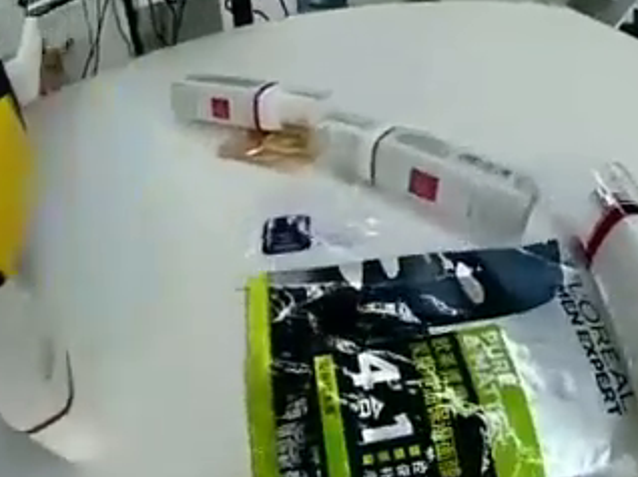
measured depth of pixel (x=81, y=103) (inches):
14.8
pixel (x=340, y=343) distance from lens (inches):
5.9
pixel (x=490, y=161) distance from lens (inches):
7.7
